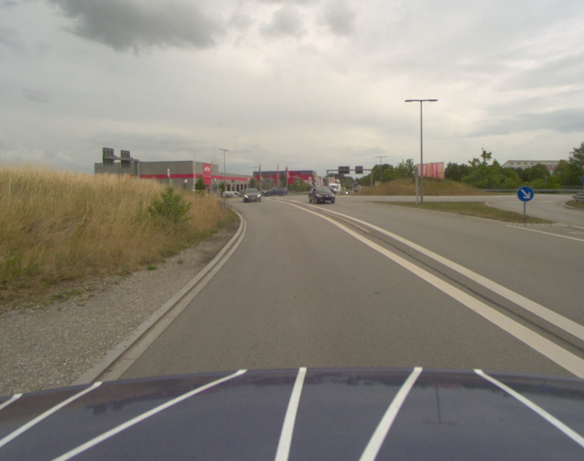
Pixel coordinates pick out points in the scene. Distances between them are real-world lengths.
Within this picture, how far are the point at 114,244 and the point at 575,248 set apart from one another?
35.6 ft

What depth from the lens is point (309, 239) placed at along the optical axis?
11127mm

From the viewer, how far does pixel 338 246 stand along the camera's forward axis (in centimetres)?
992

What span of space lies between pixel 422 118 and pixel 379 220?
45.0ft

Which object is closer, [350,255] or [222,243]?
[350,255]

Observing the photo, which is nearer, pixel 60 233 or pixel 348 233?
pixel 60 233

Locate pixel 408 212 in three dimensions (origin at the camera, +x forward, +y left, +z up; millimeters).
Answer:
(19083, -6631, 1033)

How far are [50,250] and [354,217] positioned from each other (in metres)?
13.8

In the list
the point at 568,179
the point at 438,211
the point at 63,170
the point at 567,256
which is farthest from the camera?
the point at 568,179

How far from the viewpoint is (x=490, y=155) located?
67.5 m

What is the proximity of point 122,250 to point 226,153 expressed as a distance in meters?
50.4

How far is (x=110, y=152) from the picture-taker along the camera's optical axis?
5317cm

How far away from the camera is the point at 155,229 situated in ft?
31.5

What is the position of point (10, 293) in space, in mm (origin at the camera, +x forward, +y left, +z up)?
(5081, 3964, -859)

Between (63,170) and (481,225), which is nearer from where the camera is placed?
(481,225)

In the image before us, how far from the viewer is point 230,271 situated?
7.54m

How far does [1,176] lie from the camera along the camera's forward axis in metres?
15.5

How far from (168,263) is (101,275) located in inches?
70.5

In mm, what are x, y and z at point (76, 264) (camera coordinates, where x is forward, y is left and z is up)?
(6618, 4010, -600)

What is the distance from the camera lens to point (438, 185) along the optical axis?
41.0m

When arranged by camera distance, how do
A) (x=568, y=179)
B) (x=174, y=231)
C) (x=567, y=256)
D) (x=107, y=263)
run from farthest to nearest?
(x=568, y=179) → (x=174, y=231) → (x=567, y=256) → (x=107, y=263)

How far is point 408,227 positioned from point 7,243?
11945mm

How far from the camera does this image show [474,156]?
69360mm
